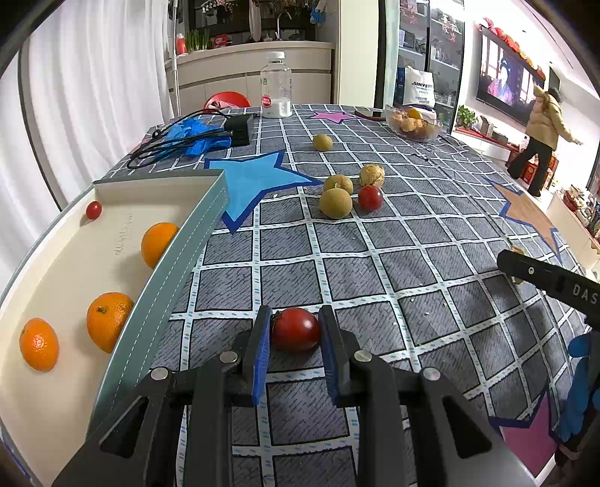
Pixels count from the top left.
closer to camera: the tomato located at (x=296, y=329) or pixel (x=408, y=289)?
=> the tomato located at (x=296, y=329)
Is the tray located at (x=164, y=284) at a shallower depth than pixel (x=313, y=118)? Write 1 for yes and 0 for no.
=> 1
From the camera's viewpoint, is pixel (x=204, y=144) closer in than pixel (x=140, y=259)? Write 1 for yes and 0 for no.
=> 0
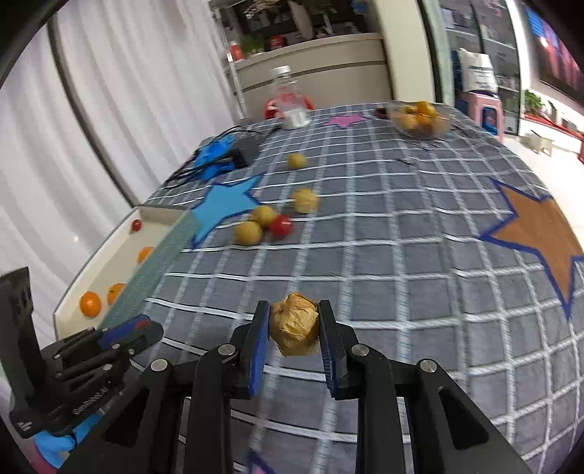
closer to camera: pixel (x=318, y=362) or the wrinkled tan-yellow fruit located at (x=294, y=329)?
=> the wrinkled tan-yellow fruit located at (x=294, y=329)
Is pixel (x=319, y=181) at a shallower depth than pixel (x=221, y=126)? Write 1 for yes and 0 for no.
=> 1
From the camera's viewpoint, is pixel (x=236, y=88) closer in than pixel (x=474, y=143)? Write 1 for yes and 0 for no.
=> 0
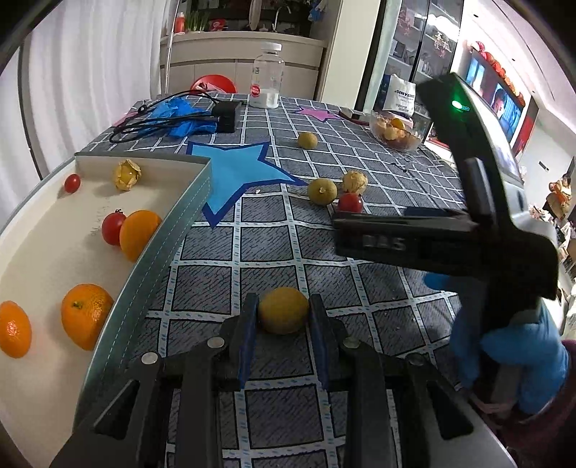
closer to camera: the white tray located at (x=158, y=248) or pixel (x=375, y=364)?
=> pixel (x=375, y=364)
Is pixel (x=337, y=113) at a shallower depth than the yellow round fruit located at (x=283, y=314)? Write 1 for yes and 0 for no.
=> 0
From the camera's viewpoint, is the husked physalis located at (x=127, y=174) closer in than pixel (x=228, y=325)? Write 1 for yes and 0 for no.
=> 0
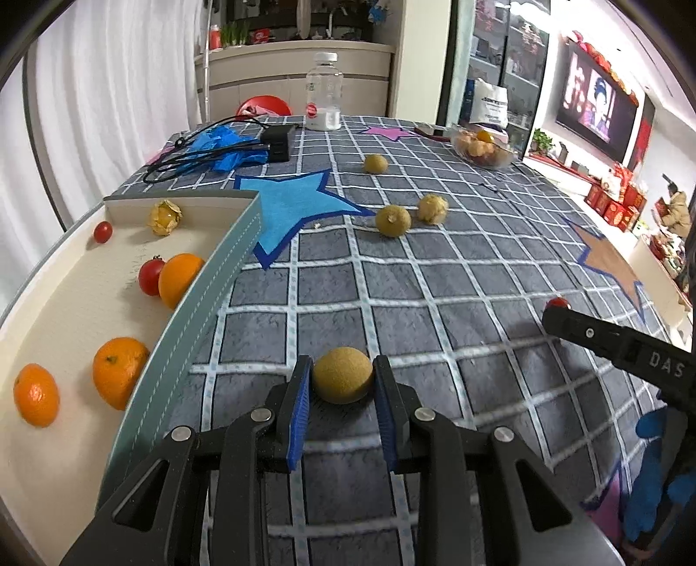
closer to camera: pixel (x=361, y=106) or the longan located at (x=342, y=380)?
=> the longan located at (x=342, y=380)
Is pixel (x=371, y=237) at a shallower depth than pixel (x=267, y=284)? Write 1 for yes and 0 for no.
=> 0
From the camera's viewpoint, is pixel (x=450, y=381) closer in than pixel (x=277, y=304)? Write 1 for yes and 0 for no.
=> 1
